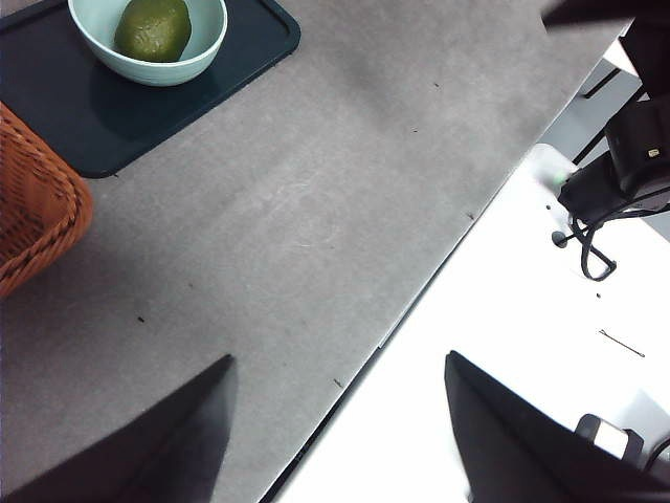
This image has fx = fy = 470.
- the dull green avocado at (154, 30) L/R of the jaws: Left
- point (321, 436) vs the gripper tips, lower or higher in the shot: Lower
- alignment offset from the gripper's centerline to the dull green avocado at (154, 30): 15.9 cm to the left, 10.5 cm up
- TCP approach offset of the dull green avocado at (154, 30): 33.5 cm
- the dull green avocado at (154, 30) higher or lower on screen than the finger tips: Higher
